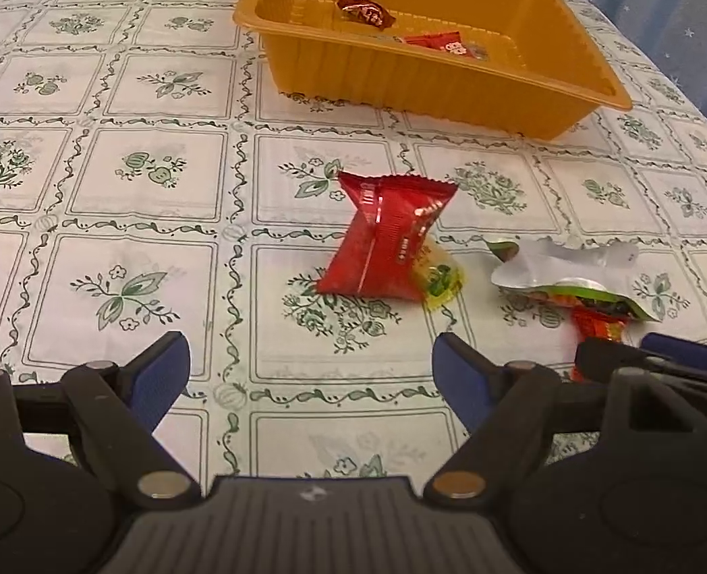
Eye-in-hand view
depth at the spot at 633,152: 0.368 metres
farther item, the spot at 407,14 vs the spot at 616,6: the spot at 616,6
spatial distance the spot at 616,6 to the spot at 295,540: 1.016 metres
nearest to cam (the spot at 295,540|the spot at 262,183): the spot at 295,540
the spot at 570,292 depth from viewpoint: 0.236 metres
